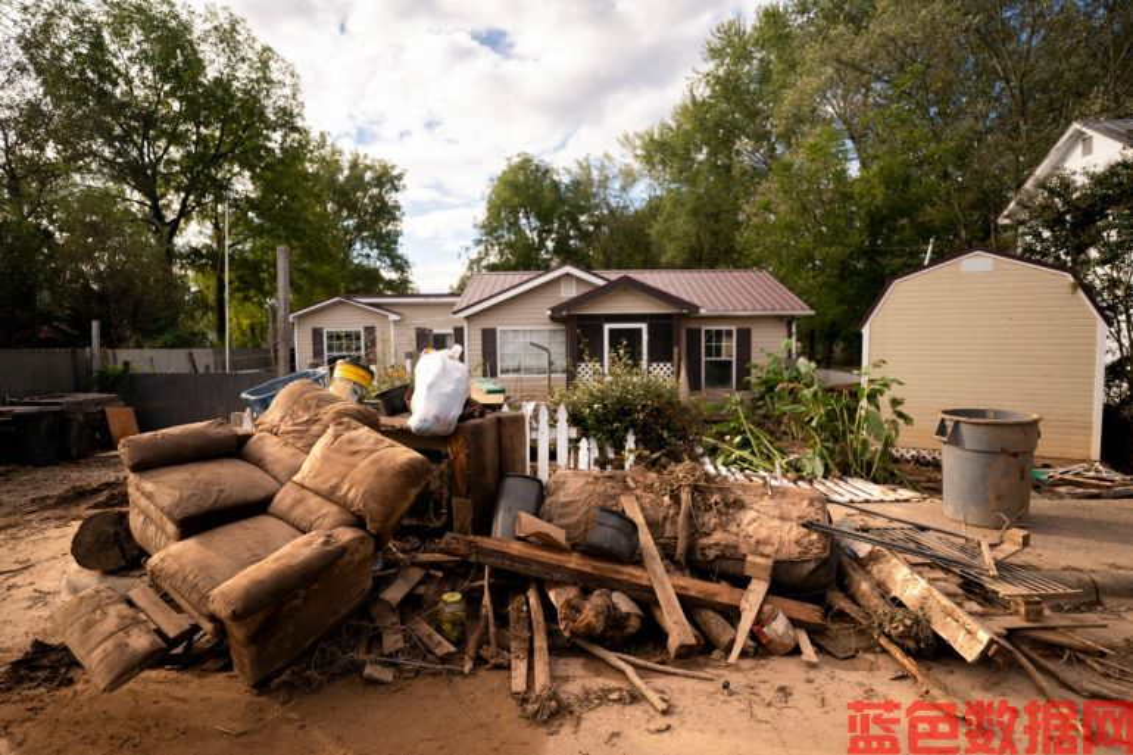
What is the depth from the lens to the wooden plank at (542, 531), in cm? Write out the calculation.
Opposite edges: (514, 526), (569, 544)
Real span across the view: about 39.8 cm
Span in pixels = sqrt((569 - 514)^2 + (544 - 526)^2) = 58 px
Focal length: about 570 px
Distance = focal length * real span / span in pixels = 570 * 39.8 / 58 = 391.1 cm
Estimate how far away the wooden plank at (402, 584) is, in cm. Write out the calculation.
Opposite edges: (419, 567), (385, 603)
Real span across the view: about 34.1 cm
Span in pixels = sqrt((419 - 385)^2 + (603 - 567)^2) = 50 px
Distance = focal length * real span / span in pixels = 570 * 34.1 / 50 = 388.7 cm
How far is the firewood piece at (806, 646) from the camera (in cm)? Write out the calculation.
Opposite edges: (800, 628), (812, 665)
Real span across the view: about 24.5 cm
Span in pixels = sqrt((812 - 800)^2 + (665 - 628)^2) = 39 px
Distance = focal length * real span / span in pixels = 570 * 24.5 / 39 = 358.1 cm
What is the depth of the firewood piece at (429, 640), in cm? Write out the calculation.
Opposite edges: (409, 619), (450, 656)
Real span across the view: about 34.3 cm
Span in pixels = sqrt((450 - 409)^2 + (656 - 619)^2) = 55 px
Distance = focal length * real span / span in pixels = 570 * 34.3 / 55 = 355.5 cm
